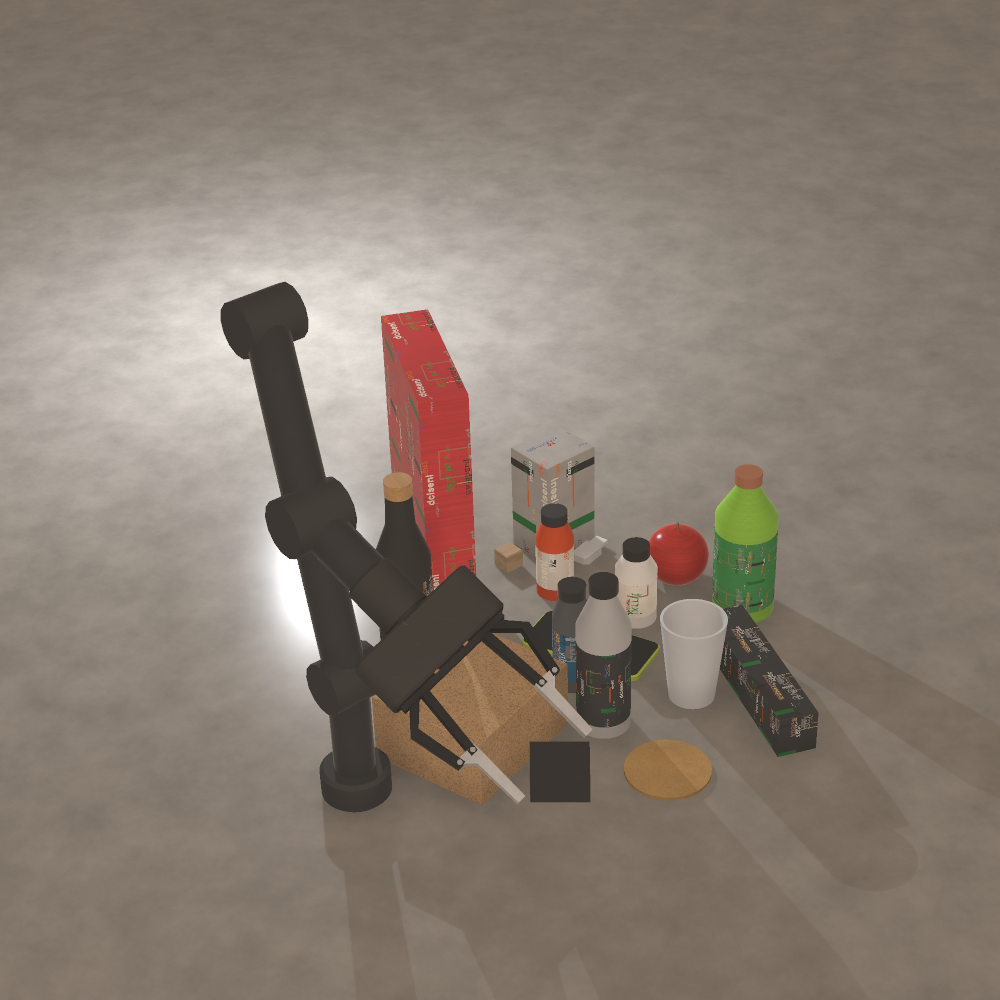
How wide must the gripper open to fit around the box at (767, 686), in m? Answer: 0.06 m.
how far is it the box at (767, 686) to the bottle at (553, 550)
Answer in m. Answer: 0.31 m.
